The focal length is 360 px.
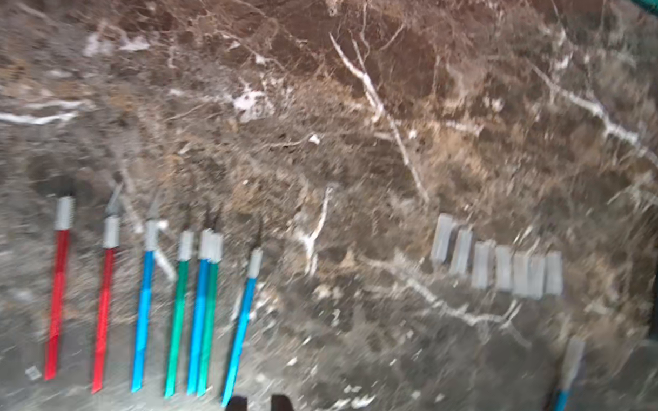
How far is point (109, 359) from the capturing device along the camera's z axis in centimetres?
23.3

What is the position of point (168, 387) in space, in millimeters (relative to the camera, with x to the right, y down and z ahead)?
(-119, 126, 249)

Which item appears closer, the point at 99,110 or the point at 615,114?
the point at 99,110

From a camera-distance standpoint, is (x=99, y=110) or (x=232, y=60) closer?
(x=99, y=110)

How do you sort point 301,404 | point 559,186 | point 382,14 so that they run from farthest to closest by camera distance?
point 559,186 → point 382,14 → point 301,404

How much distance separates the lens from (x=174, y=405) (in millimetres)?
255

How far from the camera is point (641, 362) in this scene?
1.712ft

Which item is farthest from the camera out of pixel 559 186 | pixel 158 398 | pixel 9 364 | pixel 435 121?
pixel 559 186

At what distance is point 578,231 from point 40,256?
0.531 metres

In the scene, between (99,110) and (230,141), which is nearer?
(99,110)

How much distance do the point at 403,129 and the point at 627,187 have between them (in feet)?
1.056

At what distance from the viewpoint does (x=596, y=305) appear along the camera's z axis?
0.484m

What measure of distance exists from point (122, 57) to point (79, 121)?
5.4 centimetres

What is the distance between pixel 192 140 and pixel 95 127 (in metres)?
0.068

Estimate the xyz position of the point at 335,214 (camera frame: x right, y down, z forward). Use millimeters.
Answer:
(2, 7, 323)

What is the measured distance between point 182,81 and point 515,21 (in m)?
0.354

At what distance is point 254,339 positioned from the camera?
0.286 meters

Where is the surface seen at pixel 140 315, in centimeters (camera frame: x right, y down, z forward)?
(-13.6, 7.4, 24.0)

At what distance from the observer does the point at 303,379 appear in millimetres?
307

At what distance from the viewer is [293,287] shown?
303mm

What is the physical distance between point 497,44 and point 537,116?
86mm

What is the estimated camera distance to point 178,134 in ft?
0.848

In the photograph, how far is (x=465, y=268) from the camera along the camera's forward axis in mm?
384
